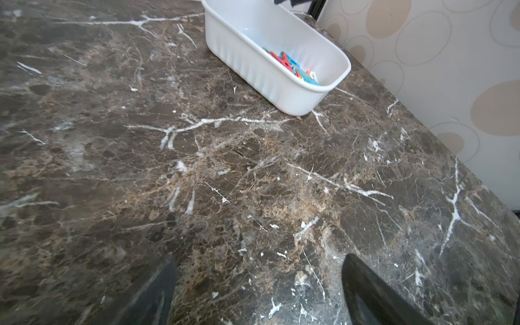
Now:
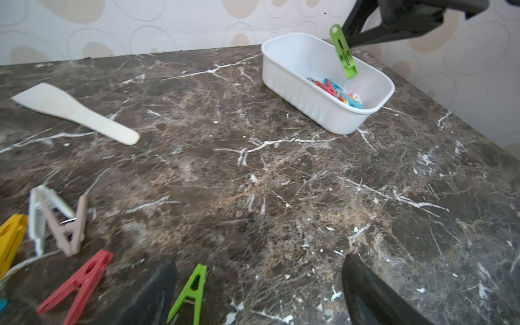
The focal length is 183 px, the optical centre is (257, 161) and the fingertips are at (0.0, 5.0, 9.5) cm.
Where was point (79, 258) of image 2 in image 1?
out of view
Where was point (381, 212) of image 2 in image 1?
[331, 203]
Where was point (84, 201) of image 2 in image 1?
out of view
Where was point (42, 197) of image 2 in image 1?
out of view
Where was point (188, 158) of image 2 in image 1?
[81, 136]
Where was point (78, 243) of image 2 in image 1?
out of view
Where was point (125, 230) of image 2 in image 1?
out of view
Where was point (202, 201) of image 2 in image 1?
[96, 200]
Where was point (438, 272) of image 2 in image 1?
[382, 263]
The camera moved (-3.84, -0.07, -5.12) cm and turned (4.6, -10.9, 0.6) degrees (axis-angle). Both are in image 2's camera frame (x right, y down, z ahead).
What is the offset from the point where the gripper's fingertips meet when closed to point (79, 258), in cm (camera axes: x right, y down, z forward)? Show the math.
In image 1: out of view, so can't triangulate
Estimated depth ≈ 18.4 cm
Right of the camera ≈ -18.0 cm
Down from the camera ≈ 9.2 cm
From the fingertips = (right, down, depth) − fingertips = (-18.0, 9.2, 18.4) − (0.0, 5.0, 9.5) = (-18.0, 4.2, 8.9) cm
If I closed now, would that point be between the fingertips? no
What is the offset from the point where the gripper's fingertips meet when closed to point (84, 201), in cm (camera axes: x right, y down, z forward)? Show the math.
In image 1: out of view, so can't triangulate
Estimated depth ≈ 20.4 cm
Right of the camera ≈ -19.4 cm
Down from the camera ≈ 4.2 cm
From the fingertips = (right, down, depth) − fingertips = (-19.4, 4.2, 20.4) − (0.0, 5.0, 9.5) = (-19.4, -0.8, 10.9) cm
If I closed now, would that point be between the fingertips? no
